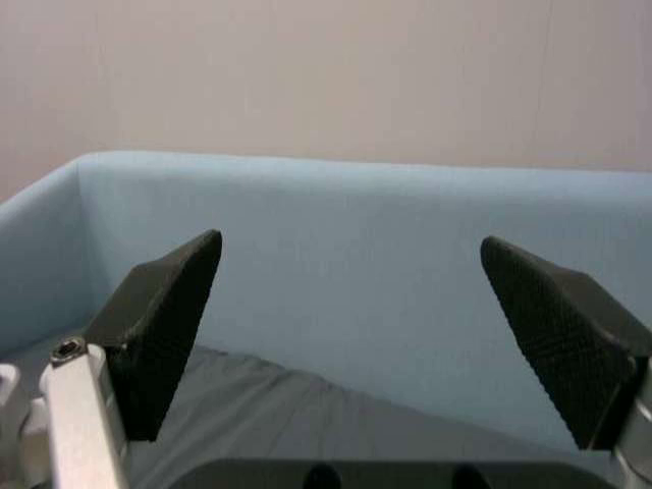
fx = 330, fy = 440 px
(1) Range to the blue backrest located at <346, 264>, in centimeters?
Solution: 56
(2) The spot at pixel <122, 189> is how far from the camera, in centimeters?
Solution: 68
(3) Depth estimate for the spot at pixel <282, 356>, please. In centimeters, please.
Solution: 66
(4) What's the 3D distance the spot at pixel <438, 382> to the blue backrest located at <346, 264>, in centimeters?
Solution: 22
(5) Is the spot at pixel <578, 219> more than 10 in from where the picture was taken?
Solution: Yep.
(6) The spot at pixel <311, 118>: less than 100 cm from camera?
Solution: Yep.
